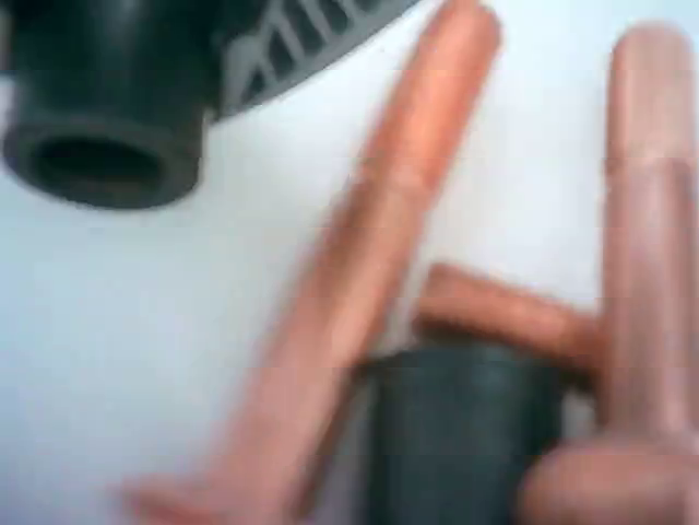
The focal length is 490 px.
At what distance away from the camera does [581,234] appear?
161 millimetres

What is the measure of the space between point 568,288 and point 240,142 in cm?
11.5

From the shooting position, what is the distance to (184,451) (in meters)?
0.175

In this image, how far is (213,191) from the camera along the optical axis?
147 millimetres

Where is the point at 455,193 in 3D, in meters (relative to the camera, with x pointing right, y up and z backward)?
(0.035, 0.019, -0.154)

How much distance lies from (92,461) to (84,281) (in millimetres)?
67

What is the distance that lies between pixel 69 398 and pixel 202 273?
63 millimetres

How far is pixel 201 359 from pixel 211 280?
1.11 inches

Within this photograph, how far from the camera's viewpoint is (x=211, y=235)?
15.1cm

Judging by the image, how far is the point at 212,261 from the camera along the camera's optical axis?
15.4 cm

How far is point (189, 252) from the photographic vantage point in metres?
0.153

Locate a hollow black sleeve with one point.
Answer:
(104, 143)

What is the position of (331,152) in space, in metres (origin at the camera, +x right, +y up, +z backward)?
(-0.003, 0.030, -0.147)

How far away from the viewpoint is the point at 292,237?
15.4 centimetres

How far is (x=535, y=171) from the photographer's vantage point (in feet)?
0.504
